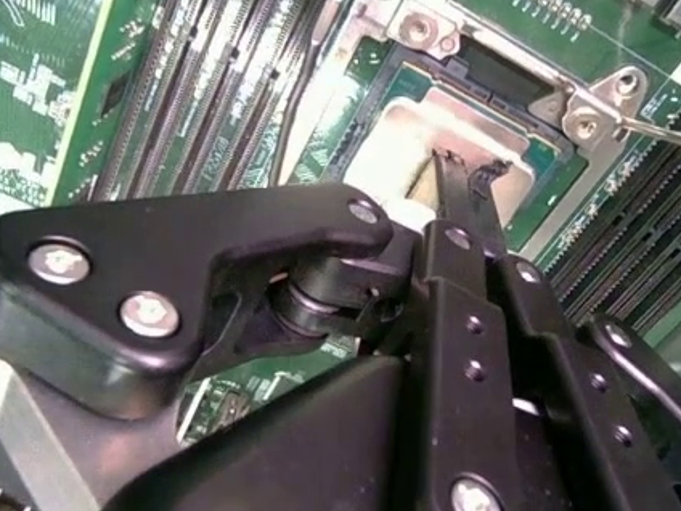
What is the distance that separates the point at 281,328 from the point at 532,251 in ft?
0.297

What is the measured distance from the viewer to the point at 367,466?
0.069 m

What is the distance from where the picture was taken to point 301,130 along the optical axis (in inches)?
6.33

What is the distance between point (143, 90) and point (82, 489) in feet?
0.373

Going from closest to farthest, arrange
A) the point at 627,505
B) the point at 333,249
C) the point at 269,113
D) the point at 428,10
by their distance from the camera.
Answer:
1. the point at 627,505
2. the point at 333,249
3. the point at 428,10
4. the point at 269,113

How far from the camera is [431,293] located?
96 mm

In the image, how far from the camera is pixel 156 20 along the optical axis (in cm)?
14.6

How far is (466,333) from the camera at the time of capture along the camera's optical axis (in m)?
0.089

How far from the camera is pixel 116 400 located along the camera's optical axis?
0.227 ft

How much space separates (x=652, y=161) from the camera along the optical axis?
156mm

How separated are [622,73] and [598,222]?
4.2 centimetres

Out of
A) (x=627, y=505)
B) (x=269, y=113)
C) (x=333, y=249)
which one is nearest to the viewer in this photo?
(x=627, y=505)

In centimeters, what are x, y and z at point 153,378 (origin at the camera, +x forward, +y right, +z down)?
(6.8, -1.9, 1.3)

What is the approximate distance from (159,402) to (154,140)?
0.107 meters

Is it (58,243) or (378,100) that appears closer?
(58,243)

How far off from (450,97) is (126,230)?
89 mm

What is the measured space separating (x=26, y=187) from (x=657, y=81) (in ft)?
0.549

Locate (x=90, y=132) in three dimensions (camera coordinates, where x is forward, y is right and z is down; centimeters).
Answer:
(14.5, -5.5, -2.7)

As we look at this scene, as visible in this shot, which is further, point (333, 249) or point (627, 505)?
point (333, 249)

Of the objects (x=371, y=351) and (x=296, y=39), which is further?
(x=296, y=39)

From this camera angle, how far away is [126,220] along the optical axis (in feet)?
0.273

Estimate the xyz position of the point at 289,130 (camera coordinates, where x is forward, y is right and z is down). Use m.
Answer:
(0.161, -0.012, -0.031)

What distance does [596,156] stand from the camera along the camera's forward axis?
15.6 centimetres
